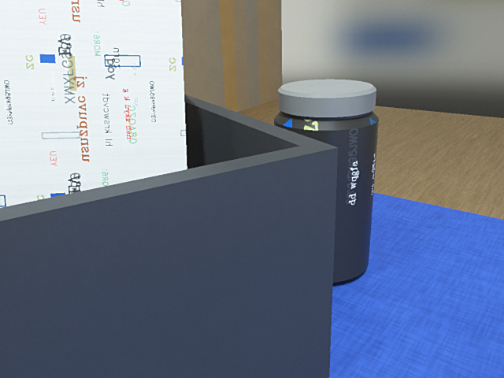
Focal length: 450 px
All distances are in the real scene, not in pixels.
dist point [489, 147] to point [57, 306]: 3507 mm
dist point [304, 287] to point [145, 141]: 96 mm
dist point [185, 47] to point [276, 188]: 3903 mm
